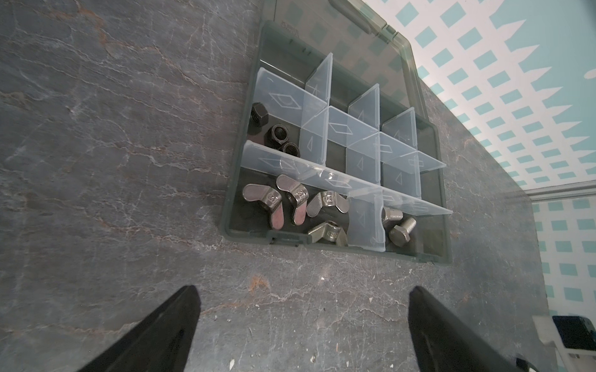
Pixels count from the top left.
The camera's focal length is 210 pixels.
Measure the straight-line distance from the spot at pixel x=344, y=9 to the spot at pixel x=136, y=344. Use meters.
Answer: 0.446 m
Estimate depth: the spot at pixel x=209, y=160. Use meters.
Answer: 0.200 m
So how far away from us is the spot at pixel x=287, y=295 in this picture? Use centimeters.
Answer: 21.3 cm
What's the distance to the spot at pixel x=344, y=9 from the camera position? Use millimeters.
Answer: 345 mm
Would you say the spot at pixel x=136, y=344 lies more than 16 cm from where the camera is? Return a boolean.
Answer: false
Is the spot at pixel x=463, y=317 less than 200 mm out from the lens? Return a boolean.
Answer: false
